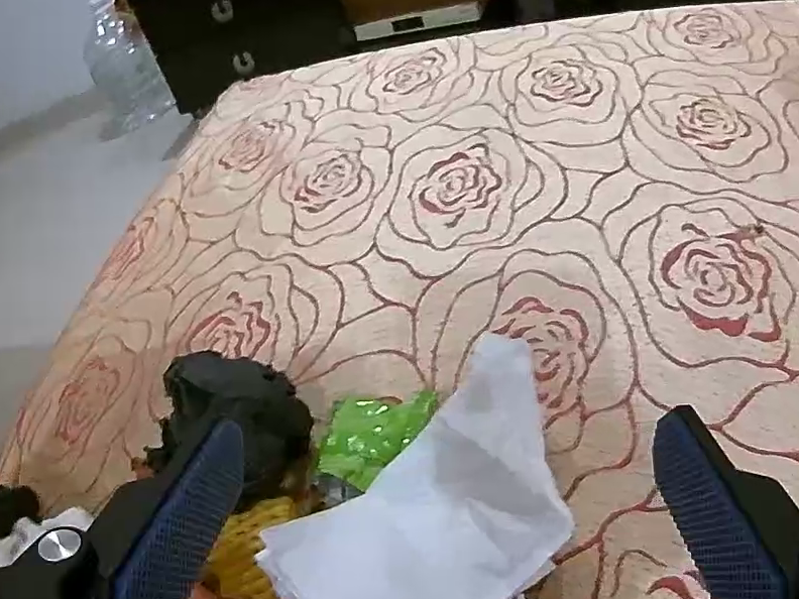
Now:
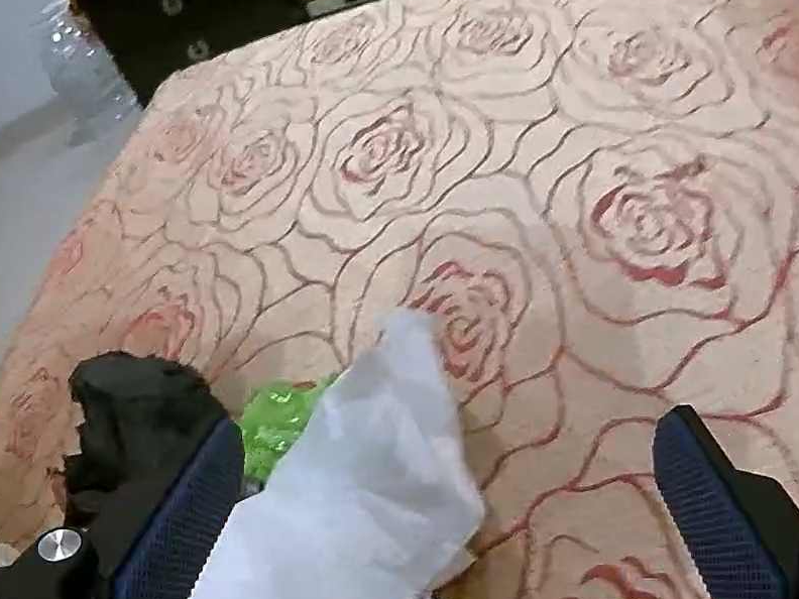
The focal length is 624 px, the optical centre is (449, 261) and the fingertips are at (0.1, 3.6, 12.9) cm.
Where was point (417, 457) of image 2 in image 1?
[520, 472]
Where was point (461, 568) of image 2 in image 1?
[543, 574]
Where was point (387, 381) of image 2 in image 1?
[499, 401]
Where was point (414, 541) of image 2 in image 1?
[512, 547]
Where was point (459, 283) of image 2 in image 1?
[538, 318]
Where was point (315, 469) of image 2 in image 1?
[428, 477]
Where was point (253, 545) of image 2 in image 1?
[369, 544]
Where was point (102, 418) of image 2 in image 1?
[196, 415]
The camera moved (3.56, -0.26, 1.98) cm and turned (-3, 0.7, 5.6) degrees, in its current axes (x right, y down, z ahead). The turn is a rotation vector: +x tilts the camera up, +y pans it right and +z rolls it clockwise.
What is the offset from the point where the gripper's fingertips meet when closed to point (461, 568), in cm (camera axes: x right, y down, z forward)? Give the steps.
Match in image 1: (543, 574)
Lens distortion: too large to triangulate
Depth by eye ≈ 17.4 cm
Right of the camera ≈ 0.4 cm
Down from the camera ≈ 9.4 cm
Offset = (right, down, depth) - fingertips = (0.4, 9.4, 17.4) - (0.1, 3.6, 12.9) = (0.3, 5.8, 4.5) cm
Would closing now pinch that exact spot? no
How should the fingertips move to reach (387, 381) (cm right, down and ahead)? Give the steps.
Match in image 1: (499, 401)
Lens distortion: small
With the camera's turn undone = (499, 401) rotated by (3, -0.7, -5.6) degrees = (503, 362)
Parallax in x = 503 - 387 = 116 px
Pixels from centre = 503 - 449 = 54 px
Depth = (focal length × move right - pixels from centre × move ahead) / parallax = (624 × 3.56 - 54 × 1.98) / 116 = (2221.44 - 106.92) / 116 = 2114.52 / 116 = 18.2 cm
Right of the camera = (x - centre x) × depth / focal length = (387 - 449) × 18.2 / 624 = -1.8 cm
Down from the camera = (y - centre y) × depth / focal length = (381 - 261) × 18.2 / 624 = 3.5 cm
Offset = (right, down, depth) - fingertips = (-1.8, 3.5, 18.2) - (0.1, 3.6, 12.9) = (-1.9, -0.1, 5.3) cm
Would closing now pinch that exact spot? no
